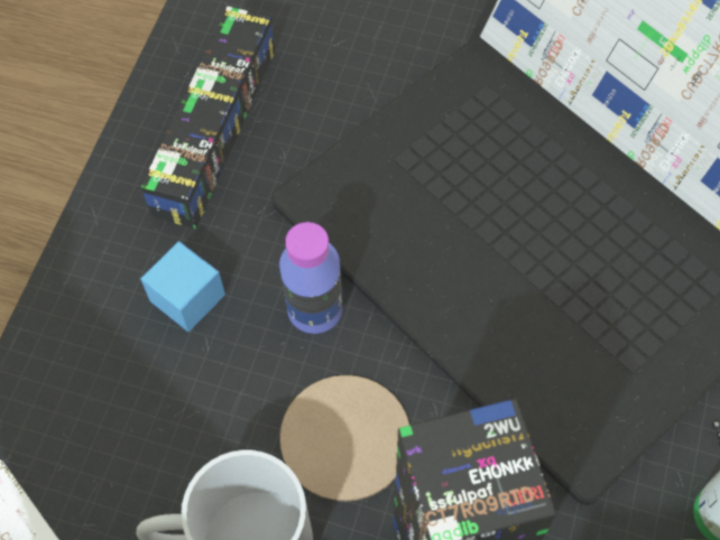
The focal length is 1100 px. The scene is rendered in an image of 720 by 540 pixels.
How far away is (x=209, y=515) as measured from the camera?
0.781m

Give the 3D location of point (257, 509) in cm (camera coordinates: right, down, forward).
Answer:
(-7.5, 17.4, 79.7)

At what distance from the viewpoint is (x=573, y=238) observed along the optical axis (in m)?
0.886

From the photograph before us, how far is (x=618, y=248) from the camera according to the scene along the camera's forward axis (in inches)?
34.75

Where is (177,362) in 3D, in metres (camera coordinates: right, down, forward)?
(-0.142, 0.072, 0.856)

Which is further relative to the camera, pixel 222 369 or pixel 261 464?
pixel 222 369

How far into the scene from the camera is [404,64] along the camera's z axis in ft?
3.231

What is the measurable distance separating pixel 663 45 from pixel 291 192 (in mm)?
317

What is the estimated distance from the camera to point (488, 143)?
92.9 centimetres

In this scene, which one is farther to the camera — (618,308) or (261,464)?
(618,308)

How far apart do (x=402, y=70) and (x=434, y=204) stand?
14.9 cm

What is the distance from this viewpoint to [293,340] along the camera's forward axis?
86.3 centimetres

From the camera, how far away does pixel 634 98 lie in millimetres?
892

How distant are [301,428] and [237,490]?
7.0cm

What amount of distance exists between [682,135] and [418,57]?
24.6cm

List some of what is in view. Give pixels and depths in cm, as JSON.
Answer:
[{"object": "mug", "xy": [241, 524], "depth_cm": 79.2}, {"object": "bottle", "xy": [311, 279], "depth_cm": 79.0}, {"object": "box", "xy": [209, 118], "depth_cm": 90.3}]

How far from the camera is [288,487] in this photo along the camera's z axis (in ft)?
2.485
